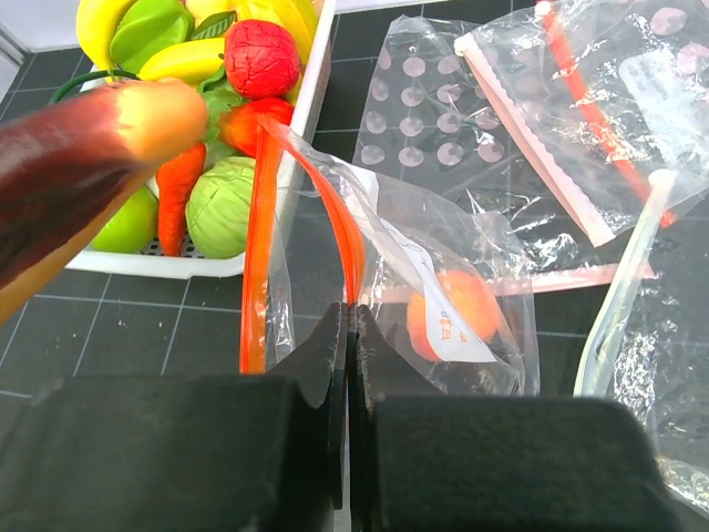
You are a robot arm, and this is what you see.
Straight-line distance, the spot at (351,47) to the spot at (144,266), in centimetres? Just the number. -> 37.2
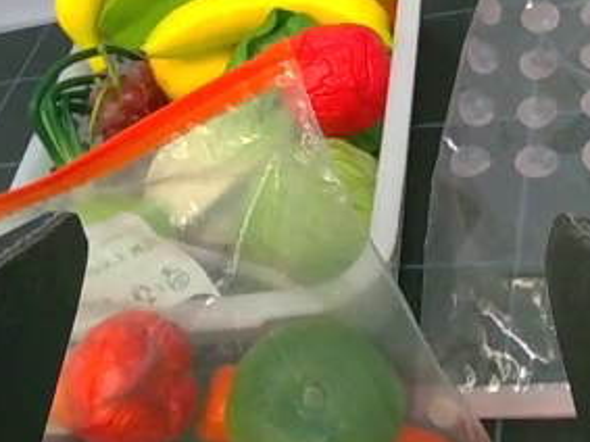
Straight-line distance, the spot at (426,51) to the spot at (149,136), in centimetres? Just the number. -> 32.7
